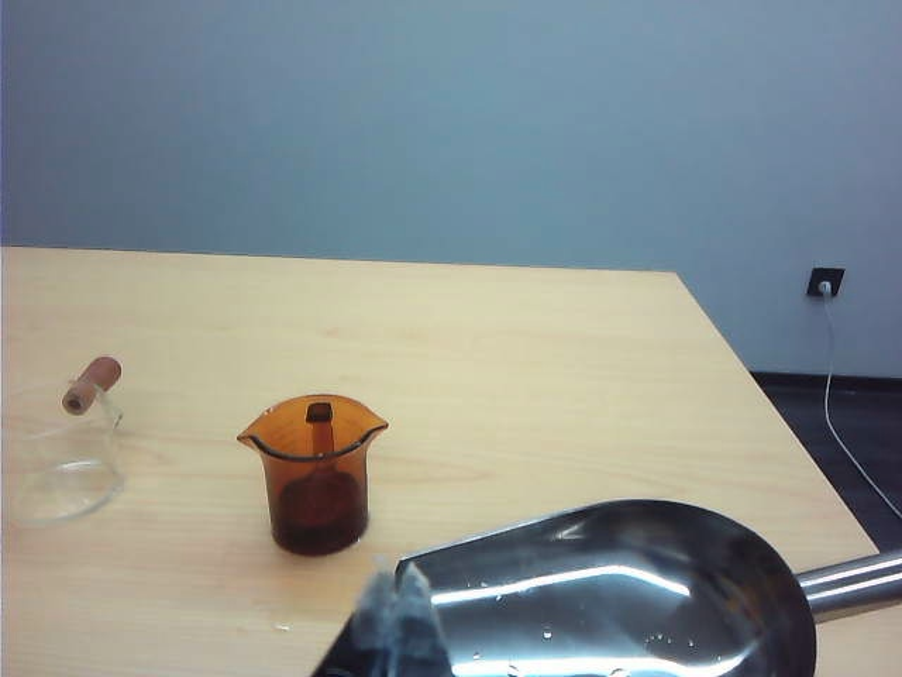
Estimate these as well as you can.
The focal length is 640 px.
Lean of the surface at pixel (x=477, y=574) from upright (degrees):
56°
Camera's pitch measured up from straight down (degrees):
65°
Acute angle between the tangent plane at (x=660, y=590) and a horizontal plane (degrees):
34°
